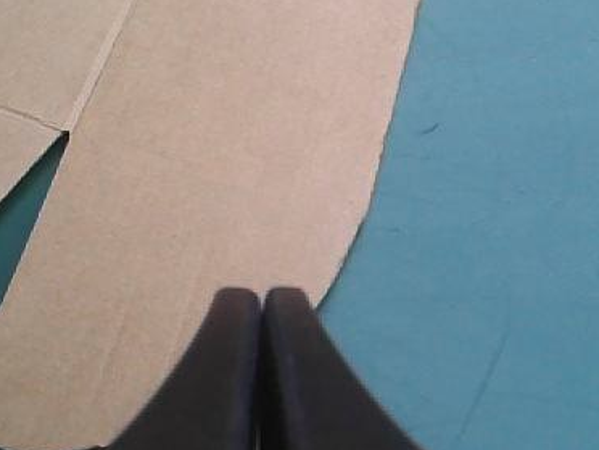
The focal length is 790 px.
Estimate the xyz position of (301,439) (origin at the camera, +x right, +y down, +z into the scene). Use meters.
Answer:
(0.000, 0.021, 0.082)

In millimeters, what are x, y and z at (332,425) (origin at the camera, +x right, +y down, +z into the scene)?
(3, 20, 85)

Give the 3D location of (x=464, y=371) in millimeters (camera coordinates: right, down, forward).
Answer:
(44, 39, 223)

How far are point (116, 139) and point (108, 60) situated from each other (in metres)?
0.028

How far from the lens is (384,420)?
0.284 ft

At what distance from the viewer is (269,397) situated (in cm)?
9.9

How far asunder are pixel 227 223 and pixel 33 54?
84mm

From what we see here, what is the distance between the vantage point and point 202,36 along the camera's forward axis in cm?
25.0

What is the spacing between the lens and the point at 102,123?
0.778 feet

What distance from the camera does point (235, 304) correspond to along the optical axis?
0.112 m

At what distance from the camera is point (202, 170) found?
233 millimetres

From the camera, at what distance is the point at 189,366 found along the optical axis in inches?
3.73

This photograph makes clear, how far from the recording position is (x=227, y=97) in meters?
0.244

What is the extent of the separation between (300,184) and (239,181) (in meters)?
0.018

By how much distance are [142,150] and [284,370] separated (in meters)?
0.152

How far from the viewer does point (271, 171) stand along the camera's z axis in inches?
9.23
